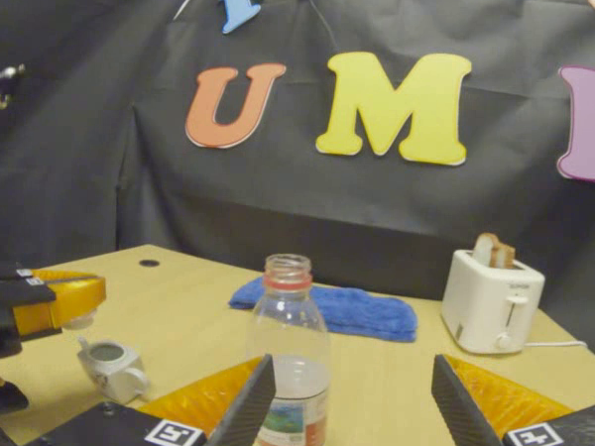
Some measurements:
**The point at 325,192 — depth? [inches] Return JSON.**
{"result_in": 30.6}

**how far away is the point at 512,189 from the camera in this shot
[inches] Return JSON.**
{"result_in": 22.0}

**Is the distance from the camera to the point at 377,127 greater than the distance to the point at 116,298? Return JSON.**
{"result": true}

